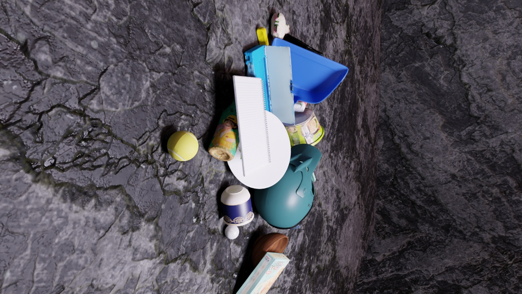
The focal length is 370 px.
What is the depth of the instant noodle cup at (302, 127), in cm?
132.6
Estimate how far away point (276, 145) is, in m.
1.07
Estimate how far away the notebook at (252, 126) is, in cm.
98.6
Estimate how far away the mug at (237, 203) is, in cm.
103.4
